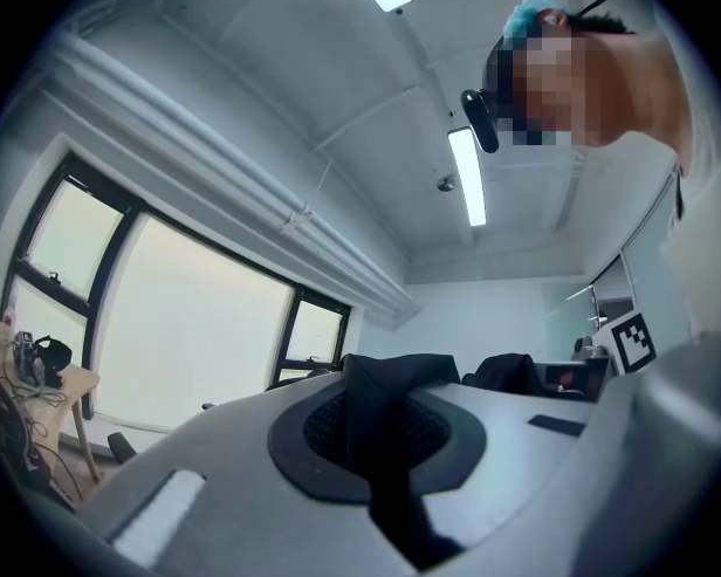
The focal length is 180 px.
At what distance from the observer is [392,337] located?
10.015ft

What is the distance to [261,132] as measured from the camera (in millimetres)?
1138

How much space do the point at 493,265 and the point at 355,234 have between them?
7.660 feet

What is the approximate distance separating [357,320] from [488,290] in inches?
83.35

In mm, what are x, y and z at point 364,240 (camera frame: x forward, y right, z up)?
(2349, 54, 654)

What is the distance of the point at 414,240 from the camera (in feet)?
10.530

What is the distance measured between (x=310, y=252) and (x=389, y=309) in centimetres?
179.2

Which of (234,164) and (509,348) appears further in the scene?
(509,348)

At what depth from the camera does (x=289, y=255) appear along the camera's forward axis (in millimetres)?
1600

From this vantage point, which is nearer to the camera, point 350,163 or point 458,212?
point 350,163

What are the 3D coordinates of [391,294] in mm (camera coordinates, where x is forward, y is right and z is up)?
(2428, 431, -83)

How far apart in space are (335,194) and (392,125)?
98.9 centimetres

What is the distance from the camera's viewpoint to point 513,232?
2.458 meters

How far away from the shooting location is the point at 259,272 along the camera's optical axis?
64.86 inches

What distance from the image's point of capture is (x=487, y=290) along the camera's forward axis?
244.8cm

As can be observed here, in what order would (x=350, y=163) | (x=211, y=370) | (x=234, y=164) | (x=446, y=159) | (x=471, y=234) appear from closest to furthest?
(x=234, y=164) < (x=211, y=370) < (x=446, y=159) < (x=350, y=163) < (x=471, y=234)

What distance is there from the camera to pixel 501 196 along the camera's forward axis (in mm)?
1907

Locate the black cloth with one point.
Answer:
(380,412)
